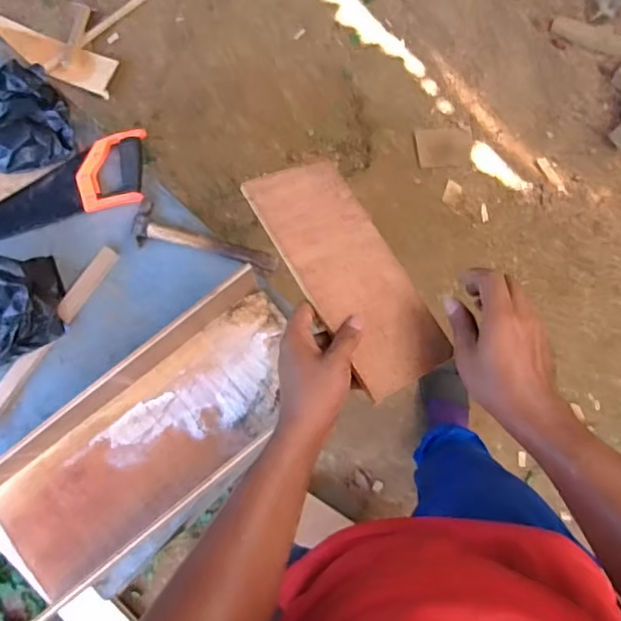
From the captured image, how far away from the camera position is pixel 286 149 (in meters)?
1.631

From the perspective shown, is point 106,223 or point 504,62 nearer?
point 106,223

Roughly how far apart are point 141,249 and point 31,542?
475 mm

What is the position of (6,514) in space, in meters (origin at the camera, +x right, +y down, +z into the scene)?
(-0.454, 0.304, 0.856)

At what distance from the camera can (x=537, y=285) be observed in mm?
1484

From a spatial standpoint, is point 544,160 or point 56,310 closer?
point 56,310

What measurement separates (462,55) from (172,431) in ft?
4.507

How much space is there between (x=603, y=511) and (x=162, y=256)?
2.417 feet

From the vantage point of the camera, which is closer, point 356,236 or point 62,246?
point 356,236

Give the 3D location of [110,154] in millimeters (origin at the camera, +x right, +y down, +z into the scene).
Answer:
(-341, -266, 978)

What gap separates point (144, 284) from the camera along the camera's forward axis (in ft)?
3.115

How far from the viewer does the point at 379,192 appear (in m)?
1.578

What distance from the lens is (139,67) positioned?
164.6cm

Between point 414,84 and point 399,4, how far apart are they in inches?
10.74

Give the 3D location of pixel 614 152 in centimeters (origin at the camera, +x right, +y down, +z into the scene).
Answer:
(83.7, -43.5, 159.1)

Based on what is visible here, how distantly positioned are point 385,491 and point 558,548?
941mm

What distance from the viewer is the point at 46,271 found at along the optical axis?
0.935m

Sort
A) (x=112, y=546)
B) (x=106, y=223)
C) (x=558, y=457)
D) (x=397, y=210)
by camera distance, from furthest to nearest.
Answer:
(x=397, y=210)
(x=106, y=223)
(x=112, y=546)
(x=558, y=457)

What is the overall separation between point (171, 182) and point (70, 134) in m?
0.630

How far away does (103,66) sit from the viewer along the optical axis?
63.97 inches

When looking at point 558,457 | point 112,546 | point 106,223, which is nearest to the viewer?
point 558,457

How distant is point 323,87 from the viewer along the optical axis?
1.655m

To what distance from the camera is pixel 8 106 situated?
937 millimetres
